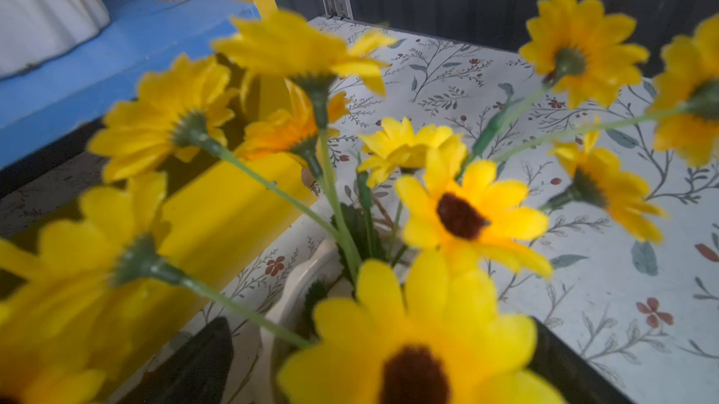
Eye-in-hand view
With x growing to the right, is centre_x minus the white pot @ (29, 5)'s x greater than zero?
Yes

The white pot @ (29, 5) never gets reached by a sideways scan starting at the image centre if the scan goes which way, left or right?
Right

